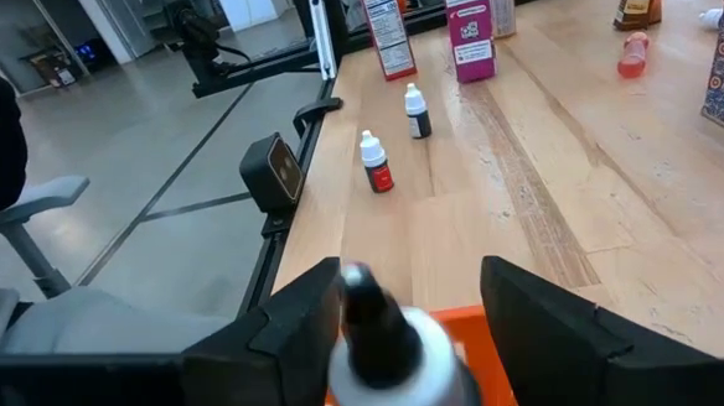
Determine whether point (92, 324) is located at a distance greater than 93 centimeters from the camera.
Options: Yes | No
No
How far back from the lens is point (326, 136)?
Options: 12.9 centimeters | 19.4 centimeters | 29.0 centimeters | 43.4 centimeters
43.4 centimeters
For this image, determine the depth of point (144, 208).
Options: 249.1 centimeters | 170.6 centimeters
249.1 centimeters
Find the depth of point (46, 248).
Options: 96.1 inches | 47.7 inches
96.1 inches
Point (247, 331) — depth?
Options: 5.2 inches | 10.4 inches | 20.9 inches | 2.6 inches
2.6 inches
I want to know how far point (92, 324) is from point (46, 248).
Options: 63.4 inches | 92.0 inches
92.0 inches
